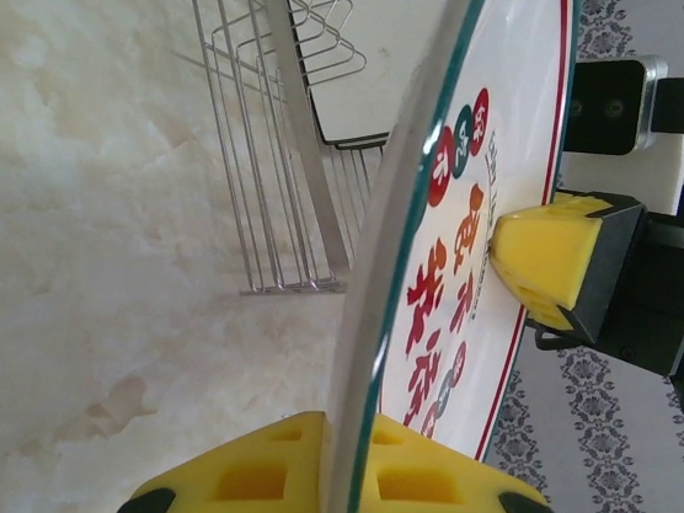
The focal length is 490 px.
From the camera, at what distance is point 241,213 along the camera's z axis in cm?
40.8

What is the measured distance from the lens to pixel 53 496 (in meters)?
0.224

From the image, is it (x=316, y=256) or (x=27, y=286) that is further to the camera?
(x=316, y=256)

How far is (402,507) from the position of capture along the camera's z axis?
60mm

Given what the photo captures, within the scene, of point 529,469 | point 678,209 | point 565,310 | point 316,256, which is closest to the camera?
point 565,310

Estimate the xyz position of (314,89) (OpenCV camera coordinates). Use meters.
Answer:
(-0.028, -0.171, 0.497)

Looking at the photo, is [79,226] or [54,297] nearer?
[54,297]

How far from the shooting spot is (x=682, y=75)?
2.246 feet

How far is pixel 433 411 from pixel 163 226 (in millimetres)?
236

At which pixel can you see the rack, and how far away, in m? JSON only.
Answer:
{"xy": [268, 197], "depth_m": 0.449}

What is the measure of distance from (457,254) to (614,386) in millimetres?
745

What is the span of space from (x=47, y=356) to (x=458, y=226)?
0.216 metres

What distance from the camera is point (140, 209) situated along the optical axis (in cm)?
31.2

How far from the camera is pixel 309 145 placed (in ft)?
0.996

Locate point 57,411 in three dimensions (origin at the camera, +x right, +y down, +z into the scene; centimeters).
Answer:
(-14.2, 7.7, 23.5)

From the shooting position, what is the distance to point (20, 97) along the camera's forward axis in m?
0.255

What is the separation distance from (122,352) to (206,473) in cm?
23.6

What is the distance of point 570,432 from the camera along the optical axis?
77.3 cm
